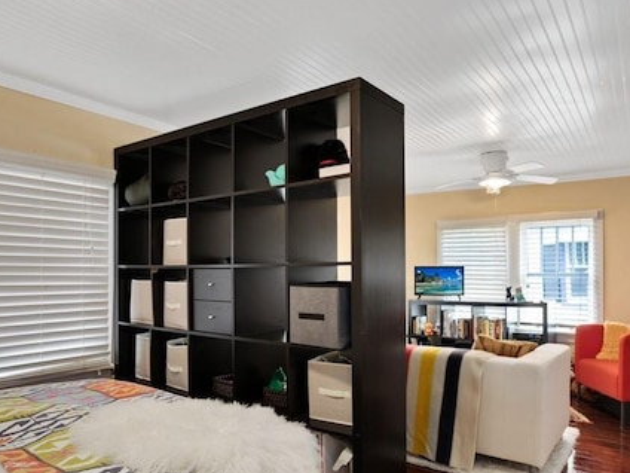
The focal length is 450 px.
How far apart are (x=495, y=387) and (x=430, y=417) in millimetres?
495

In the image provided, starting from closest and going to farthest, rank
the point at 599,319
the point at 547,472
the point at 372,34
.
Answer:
the point at 372,34, the point at 547,472, the point at 599,319

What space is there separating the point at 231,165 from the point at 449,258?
406 cm

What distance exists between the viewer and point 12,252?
108 inches

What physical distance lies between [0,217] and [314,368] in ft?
6.56

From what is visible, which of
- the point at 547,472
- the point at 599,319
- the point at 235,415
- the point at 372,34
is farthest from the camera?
the point at 599,319

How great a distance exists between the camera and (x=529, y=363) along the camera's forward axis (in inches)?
107

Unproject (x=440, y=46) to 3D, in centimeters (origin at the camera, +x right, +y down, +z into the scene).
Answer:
(64, -96, 231)

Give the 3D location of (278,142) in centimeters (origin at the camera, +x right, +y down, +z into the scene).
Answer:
(-21, -57, 282)

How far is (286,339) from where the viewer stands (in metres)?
2.36

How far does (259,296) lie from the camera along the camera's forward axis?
8.96 ft

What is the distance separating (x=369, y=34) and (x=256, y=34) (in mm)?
545

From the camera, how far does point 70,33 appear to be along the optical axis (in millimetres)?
2277

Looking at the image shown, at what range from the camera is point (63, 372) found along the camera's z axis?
2.92 meters

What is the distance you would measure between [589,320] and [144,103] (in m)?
5.06

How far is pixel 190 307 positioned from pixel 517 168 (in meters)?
3.30

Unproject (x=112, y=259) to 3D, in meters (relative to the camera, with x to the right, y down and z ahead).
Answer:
(-1.40, 0.17, 3.25)

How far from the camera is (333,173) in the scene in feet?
7.27

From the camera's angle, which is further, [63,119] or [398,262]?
[63,119]

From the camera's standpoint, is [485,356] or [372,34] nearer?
[372,34]

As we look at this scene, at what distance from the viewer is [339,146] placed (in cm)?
237

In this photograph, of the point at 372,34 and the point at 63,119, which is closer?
the point at 372,34

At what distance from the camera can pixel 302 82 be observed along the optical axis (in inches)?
110
